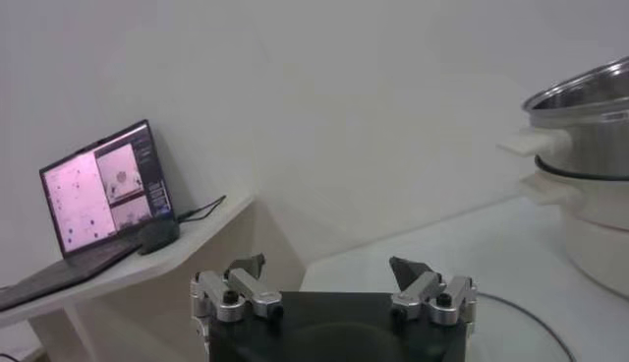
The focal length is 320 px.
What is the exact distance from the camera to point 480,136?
0.65 metres

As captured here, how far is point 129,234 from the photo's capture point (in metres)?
0.75

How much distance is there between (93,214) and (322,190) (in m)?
0.57

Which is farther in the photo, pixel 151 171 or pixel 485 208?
pixel 151 171

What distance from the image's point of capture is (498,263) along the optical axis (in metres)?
0.49

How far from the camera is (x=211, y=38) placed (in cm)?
69.1

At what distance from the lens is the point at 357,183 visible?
714 mm

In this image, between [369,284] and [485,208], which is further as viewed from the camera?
[485,208]

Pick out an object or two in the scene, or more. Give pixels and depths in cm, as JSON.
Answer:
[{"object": "laptop", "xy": [97, 193], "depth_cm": 78.2}]

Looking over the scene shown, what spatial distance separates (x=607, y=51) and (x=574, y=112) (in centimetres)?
42.7

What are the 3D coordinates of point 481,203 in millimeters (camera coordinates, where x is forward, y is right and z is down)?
(682, 350, 44)

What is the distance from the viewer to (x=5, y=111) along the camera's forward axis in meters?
0.82

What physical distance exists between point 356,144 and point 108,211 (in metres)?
0.61

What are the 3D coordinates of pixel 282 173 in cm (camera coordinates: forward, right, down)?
(73.7, -7.6, -2.0)

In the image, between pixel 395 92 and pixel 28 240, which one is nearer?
pixel 395 92

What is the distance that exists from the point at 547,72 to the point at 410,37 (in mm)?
264

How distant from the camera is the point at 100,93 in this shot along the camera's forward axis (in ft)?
2.52

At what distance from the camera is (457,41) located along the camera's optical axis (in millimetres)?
613
